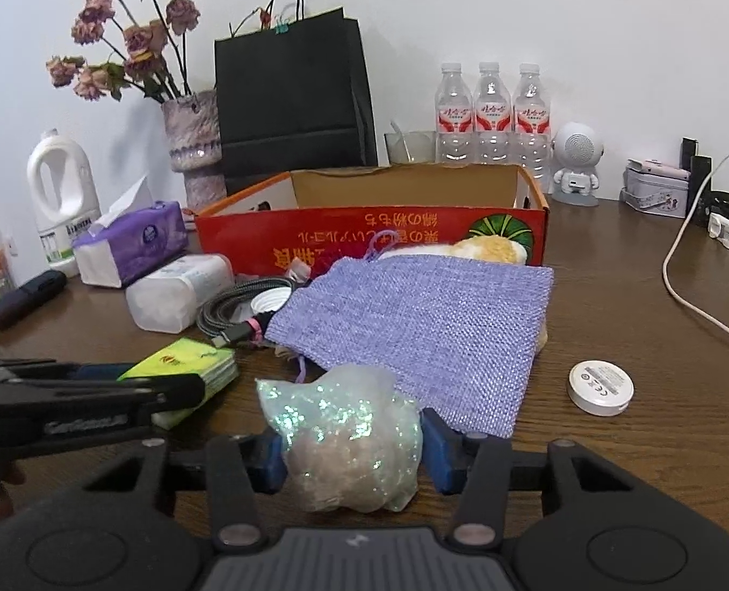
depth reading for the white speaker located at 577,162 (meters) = 0.54
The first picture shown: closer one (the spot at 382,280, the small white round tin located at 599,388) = small white round tin located at 599,388
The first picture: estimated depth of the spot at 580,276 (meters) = 0.33
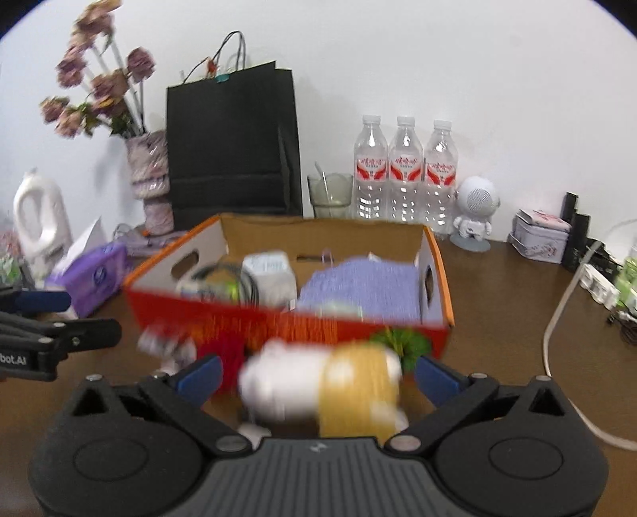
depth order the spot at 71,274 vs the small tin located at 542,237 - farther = small tin located at 542,237
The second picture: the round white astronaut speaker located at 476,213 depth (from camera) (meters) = 0.46
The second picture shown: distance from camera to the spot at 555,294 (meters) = 0.35
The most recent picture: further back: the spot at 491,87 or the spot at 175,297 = spot at 491,87
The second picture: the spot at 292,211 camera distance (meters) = 0.54
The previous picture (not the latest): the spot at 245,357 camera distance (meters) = 0.27
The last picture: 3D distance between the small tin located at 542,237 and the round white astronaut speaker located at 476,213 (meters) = 0.14
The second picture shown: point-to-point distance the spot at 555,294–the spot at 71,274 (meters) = 0.72
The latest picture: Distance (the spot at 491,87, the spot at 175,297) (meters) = 0.60
